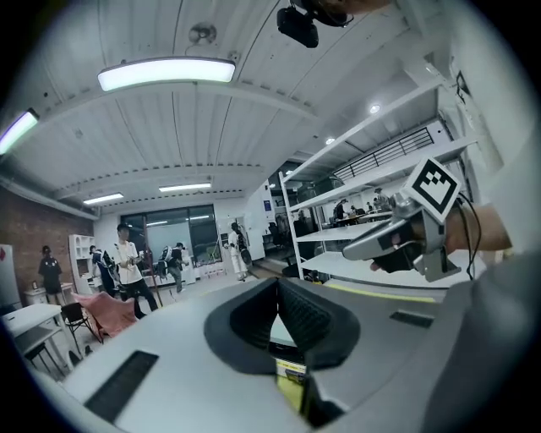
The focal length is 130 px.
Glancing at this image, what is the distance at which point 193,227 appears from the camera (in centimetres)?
406.8

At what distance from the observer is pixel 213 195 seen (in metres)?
4.39

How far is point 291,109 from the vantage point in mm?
1415

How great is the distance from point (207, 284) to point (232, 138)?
11.961 ft

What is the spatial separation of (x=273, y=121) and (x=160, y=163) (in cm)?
234.5

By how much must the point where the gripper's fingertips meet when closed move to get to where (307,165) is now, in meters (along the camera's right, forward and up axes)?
(0.379, 1.266, 0.634)

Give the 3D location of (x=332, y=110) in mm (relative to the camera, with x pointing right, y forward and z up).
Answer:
(851, 1428, 1523)

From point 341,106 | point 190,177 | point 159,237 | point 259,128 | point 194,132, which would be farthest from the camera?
point 159,237

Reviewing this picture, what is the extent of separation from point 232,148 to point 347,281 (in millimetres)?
3113

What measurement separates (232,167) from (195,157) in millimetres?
915

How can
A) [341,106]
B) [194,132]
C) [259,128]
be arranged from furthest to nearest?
[259,128] → [194,132] → [341,106]

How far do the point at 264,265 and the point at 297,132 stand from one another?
356.2cm

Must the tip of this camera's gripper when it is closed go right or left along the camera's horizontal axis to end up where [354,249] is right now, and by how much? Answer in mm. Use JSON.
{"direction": "right", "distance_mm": 114}

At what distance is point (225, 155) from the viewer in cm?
245.9

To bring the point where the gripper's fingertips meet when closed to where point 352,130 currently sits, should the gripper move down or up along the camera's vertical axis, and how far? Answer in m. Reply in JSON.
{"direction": "up", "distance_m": 0.780}

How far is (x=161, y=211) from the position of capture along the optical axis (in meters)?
3.63

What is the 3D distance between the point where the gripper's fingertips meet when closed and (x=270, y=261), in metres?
4.22

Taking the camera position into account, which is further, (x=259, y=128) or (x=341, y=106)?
(x=259, y=128)

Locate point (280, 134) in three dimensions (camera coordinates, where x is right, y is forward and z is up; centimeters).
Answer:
(13.1, 219.7, 155.3)

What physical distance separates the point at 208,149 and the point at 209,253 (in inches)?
134.95

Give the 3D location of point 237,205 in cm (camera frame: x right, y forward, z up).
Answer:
(-135.2, 477.3, 42.4)

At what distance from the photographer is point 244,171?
305.3 centimetres

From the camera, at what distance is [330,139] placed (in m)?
5.52

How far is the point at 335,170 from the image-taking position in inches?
67.65

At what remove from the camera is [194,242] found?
399.5 cm

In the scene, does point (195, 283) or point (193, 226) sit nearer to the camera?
point (195, 283)
